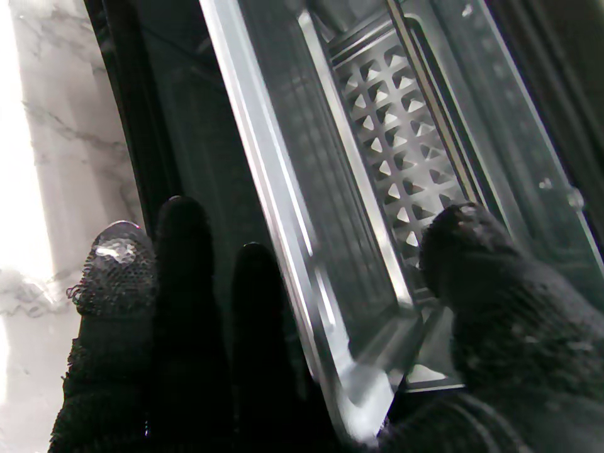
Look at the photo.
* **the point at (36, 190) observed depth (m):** 0.14
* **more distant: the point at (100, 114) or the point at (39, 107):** point at (100, 114)
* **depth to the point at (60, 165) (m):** 0.15
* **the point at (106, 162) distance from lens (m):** 0.18
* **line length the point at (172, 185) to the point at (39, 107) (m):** 0.07
